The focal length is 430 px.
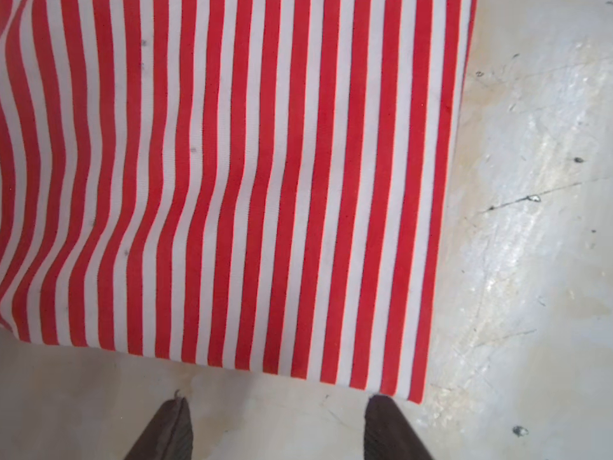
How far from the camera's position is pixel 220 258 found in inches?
5.83

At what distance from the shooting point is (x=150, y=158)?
0.14 m

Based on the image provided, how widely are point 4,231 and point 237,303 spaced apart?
9.2cm

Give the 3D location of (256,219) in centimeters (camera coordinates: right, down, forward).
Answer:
(-1.8, -0.4, 14.7)

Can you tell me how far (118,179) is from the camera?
0.15m

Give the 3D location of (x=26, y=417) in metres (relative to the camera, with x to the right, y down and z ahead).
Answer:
(-0.109, 0.067, 0.163)

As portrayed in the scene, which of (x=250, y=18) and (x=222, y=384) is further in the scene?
(x=222, y=384)

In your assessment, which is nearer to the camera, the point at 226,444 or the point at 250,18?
the point at 250,18

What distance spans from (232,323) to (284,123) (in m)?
0.07

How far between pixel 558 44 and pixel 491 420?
12.2 centimetres

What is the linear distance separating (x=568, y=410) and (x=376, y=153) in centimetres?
10.5

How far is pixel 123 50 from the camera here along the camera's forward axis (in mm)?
138

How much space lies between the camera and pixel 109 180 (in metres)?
0.15

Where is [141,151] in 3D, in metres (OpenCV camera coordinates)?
(-0.059, -0.026, 0.144)

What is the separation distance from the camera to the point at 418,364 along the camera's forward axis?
15.8 cm

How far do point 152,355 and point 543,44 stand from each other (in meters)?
0.17

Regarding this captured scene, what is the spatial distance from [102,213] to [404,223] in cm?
10.6

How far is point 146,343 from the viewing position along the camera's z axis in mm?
155

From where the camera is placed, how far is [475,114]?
14.9 cm

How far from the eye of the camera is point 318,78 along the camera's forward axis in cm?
14.1
